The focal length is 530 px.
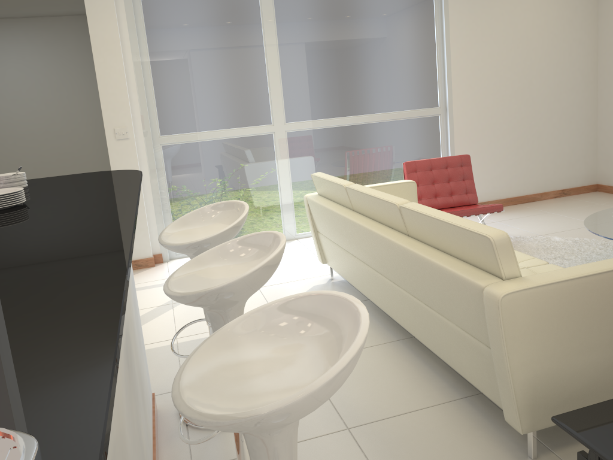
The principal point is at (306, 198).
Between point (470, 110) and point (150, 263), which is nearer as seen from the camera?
point (150, 263)

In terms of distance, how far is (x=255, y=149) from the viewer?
18.3 ft

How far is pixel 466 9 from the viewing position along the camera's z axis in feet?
19.6

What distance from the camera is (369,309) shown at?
3740mm

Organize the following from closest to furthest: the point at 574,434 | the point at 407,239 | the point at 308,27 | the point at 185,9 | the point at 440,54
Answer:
1. the point at 574,434
2. the point at 407,239
3. the point at 185,9
4. the point at 308,27
5. the point at 440,54

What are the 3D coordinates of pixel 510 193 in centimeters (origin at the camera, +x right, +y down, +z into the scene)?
(250, -6, 649)

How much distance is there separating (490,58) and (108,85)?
4.20 meters

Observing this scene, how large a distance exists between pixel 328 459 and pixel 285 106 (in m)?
3.99

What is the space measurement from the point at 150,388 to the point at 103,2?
3677 millimetres

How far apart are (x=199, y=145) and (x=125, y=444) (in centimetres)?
424

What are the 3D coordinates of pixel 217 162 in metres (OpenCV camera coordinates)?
(-0.93, -0.37, 5.50)

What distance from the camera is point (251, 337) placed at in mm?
1333

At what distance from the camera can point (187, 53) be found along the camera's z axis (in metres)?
5.26

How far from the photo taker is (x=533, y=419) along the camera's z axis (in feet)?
6.61

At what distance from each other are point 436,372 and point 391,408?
1.33ft

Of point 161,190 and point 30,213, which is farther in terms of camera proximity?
point 161,190

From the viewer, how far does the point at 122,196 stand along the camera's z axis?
1.82 meters

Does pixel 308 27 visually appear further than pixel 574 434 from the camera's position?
Yes

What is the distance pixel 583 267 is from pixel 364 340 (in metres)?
1.38

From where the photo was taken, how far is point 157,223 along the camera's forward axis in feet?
17.6

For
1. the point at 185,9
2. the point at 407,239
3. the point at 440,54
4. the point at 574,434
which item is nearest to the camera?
the point at 574,434

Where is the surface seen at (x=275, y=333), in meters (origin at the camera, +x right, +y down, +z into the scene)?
(-0.08, 0.34, 1.33)

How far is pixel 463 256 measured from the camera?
226 cm
